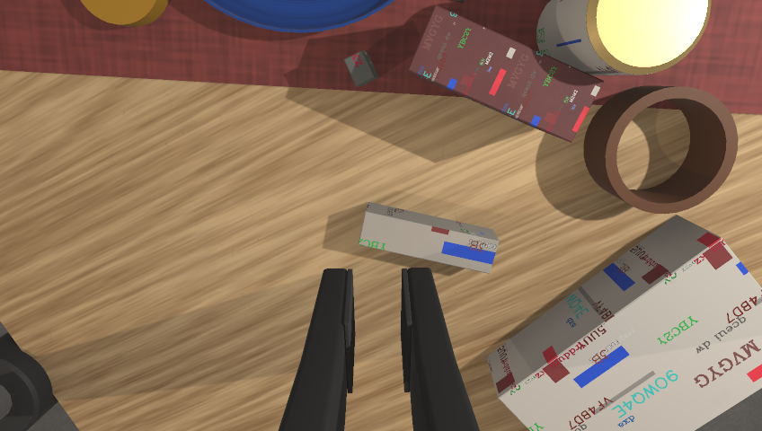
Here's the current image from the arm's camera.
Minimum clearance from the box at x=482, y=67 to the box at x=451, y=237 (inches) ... 3.6
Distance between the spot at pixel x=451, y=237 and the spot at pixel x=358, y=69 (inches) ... 5.8
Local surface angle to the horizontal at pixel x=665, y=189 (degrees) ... 90
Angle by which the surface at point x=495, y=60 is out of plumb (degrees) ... 90
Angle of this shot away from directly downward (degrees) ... 15
